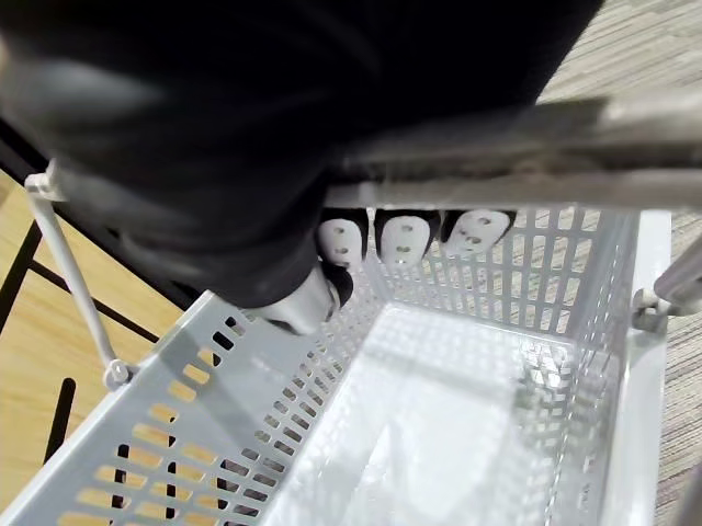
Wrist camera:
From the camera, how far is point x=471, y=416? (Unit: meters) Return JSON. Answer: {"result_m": 0.300}
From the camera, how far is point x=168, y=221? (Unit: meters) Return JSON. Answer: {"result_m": 0.057}
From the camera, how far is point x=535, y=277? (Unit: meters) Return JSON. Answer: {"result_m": 0.276}
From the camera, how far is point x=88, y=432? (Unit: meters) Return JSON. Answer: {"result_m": 0.180}
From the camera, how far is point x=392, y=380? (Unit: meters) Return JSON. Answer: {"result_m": 0.341}
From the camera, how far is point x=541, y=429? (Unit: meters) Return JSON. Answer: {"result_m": 0.274}
